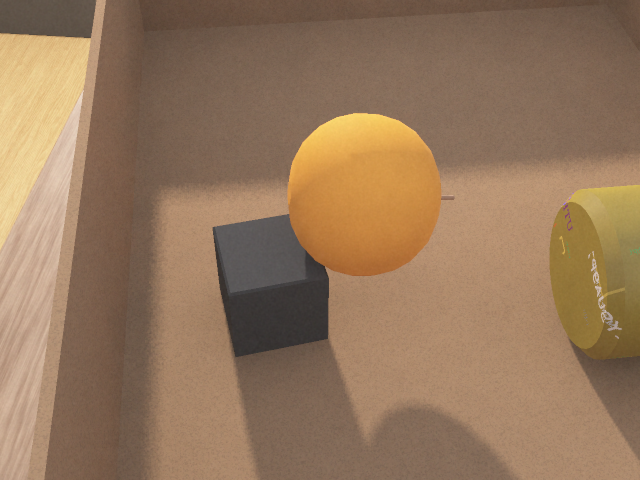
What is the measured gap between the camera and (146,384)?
441 millimetres

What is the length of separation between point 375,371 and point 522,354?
8.0 cm

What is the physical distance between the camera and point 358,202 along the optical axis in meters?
0.385

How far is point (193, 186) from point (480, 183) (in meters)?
0.188

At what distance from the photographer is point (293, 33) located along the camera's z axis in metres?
0.686

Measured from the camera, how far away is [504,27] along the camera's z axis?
0.693m

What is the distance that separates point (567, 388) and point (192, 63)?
379 millimetres

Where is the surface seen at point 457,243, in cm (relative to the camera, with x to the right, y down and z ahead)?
(8.4, 0.2, 51.5)

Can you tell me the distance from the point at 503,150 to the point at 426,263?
0.406ft

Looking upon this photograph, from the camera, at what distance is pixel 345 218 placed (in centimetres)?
38.8

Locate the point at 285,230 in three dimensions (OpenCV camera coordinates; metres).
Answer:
(-0.018, -0.005, 0.449)

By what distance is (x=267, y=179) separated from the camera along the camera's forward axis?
55.7cm

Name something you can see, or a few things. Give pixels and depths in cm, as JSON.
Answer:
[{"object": "block", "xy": [270, 286], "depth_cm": 42.1}]

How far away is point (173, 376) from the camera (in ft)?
1.458

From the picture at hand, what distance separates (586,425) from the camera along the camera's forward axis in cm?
42.4

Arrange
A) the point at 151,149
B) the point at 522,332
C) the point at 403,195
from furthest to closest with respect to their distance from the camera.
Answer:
the point at 151,149
the point at 522,332
the point at 403,195

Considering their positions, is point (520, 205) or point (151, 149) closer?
point (520, 205)

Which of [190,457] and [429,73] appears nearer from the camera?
[190,457]
